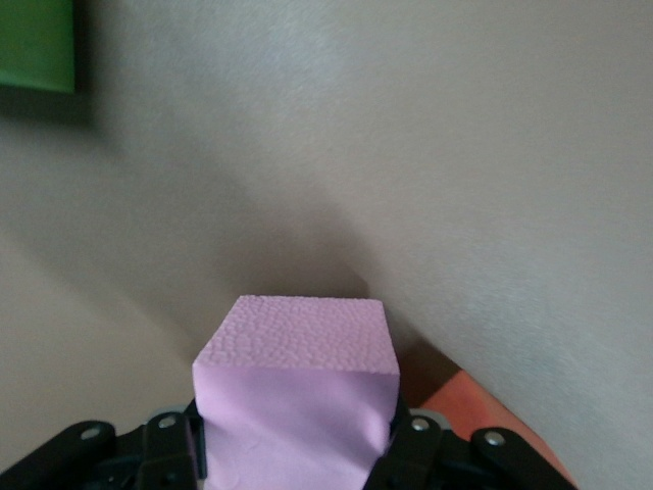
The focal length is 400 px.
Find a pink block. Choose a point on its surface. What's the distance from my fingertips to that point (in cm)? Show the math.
Where the fingertips would meet: pixel (304, 398), depth ≈ 16.4 cm
Pink block: pixel (296, 377), depth ≈ 11.3 cm
Forward = object depth - fingertip depth = 11.3 - 16.4 = -5.1 cm
Right of the fingertips ≈ 0.1 cm
Down from the fingertips ≈ -2.6 cm
Distance = √(forward² + right² + down²) = √((-5.1)² + 0.1² + (-2.6)²) = 5.7 cm
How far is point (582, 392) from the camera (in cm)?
18.3
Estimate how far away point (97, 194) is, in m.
0.171
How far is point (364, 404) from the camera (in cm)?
11.5
